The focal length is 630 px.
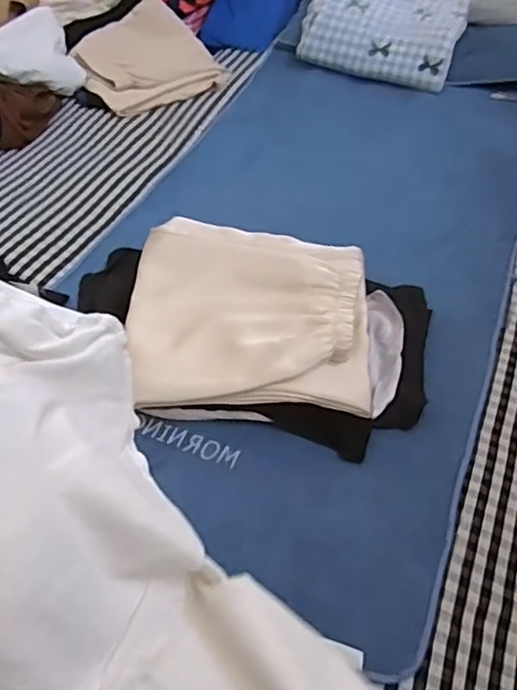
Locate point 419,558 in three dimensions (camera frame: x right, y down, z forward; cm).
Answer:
(17.5, 23.1, 70.9)

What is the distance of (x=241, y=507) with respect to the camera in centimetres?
74.3

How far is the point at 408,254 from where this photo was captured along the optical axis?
1.082m

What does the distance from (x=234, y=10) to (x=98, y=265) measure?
1041mm

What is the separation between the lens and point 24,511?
0.284m

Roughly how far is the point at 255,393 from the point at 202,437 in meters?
0.091

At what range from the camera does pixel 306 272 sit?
0.863 m

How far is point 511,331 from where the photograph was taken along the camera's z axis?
0.982m

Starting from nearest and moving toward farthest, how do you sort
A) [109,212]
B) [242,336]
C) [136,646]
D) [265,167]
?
[136,646] → [242,336] → [109,212] → [265,167]

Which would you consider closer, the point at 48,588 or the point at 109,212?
the point at 48,588

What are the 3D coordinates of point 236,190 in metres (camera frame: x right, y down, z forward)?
(-0.043, -0.304, 1.212)

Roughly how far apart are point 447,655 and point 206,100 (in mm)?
1201

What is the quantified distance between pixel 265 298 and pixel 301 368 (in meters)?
0.120

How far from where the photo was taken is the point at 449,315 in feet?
3.214

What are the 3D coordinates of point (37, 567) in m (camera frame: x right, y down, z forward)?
(-0.102, 0.102, 0.287)

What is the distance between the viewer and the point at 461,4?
155.4cm

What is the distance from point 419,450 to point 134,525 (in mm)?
551

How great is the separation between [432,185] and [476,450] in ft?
1.981

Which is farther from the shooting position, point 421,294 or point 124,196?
point 124,196

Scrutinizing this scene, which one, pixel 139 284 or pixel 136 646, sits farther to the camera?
pixel 139 284

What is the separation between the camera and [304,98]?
1.449 metres

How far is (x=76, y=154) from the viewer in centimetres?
128.8

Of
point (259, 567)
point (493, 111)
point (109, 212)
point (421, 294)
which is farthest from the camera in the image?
point (493, 111)
